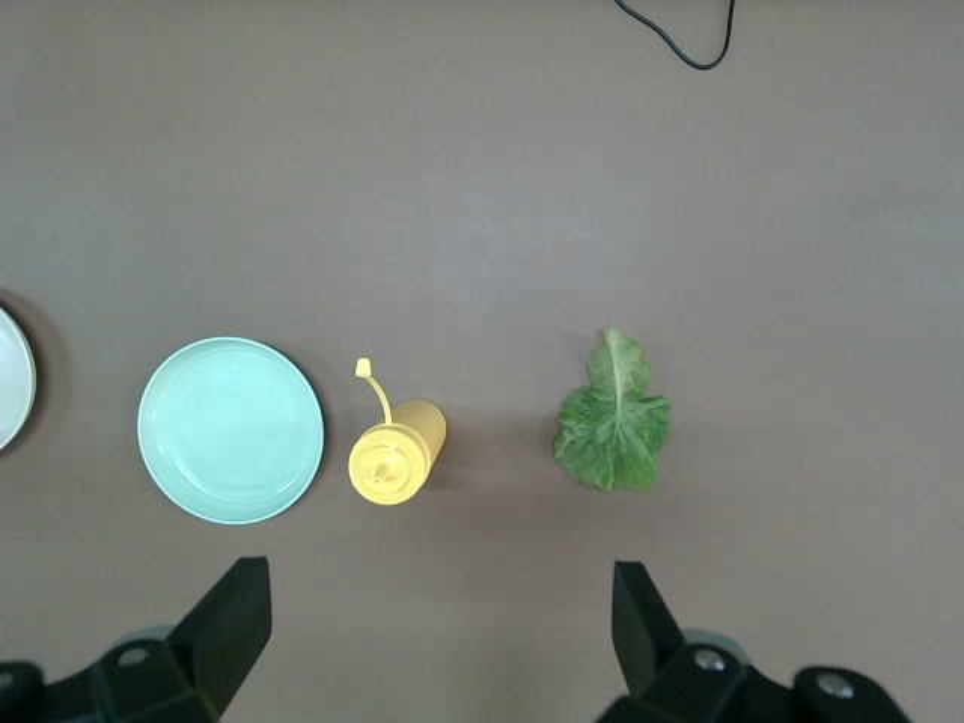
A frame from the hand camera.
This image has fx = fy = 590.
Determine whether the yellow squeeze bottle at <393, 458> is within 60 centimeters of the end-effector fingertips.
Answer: yes
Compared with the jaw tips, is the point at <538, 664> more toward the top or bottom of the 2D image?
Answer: bottom
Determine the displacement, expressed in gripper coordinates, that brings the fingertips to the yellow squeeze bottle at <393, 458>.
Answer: left: 5.7 centimeters, down: 4.6 centimeters and forward: 28.2 centimeters
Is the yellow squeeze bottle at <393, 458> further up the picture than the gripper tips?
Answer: yes
